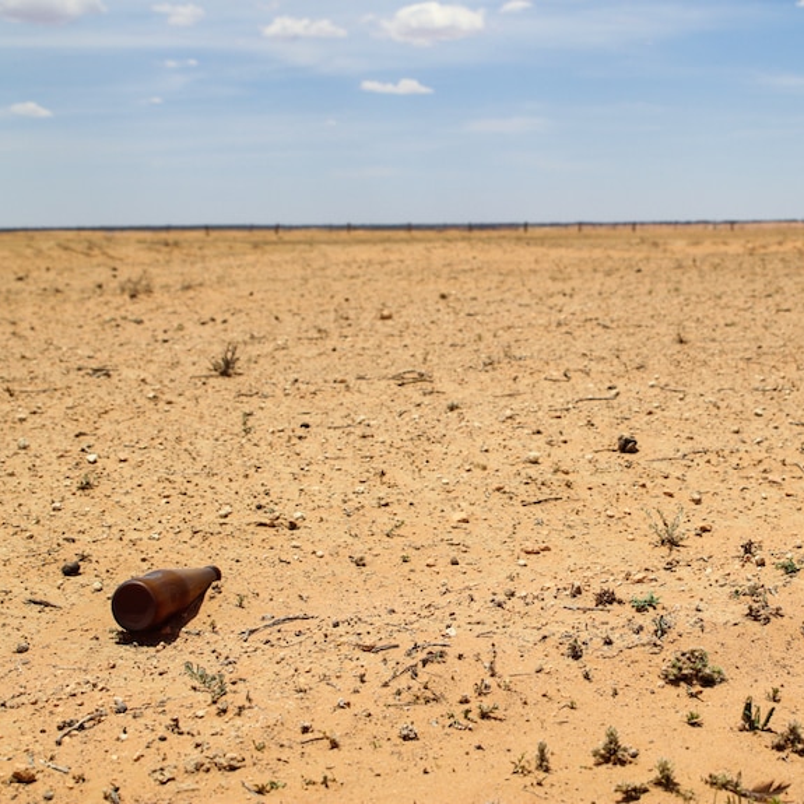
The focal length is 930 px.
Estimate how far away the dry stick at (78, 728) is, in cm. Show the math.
Endpoints: (54, 741), (106, 711)
Real span ~ 25.3 cm
Span in pixels = sqrt((106 - 54)**2 + (741 - 711)**2) = 60 px
Distance from the camera = focal length * real span / span in pixels = 930 * 25.3 / 60 = 392.1 cm
